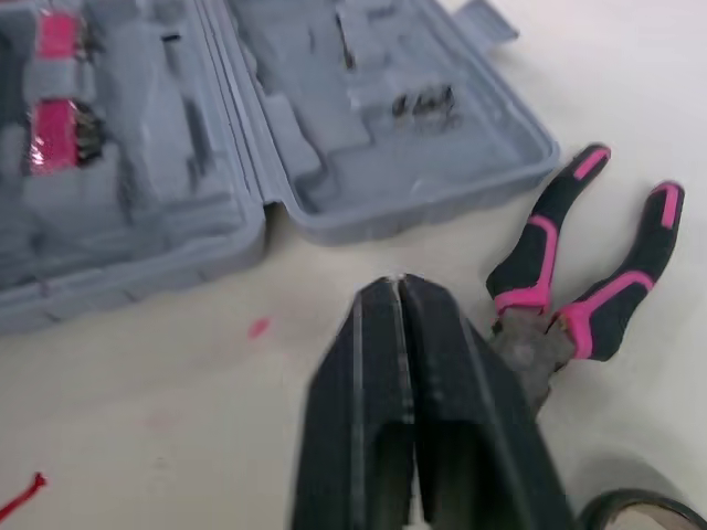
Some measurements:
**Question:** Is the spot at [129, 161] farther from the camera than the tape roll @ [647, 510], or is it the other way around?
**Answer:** The spot at [129, 161].

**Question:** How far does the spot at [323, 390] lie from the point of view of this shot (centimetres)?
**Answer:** 6.5 cm.

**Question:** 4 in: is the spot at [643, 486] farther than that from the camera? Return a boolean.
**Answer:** True

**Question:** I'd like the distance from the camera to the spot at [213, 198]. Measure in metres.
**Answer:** 0.181 m.

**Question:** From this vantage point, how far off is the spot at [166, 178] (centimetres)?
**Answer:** 18.3 cm.

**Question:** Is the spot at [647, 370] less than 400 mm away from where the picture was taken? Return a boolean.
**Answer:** True

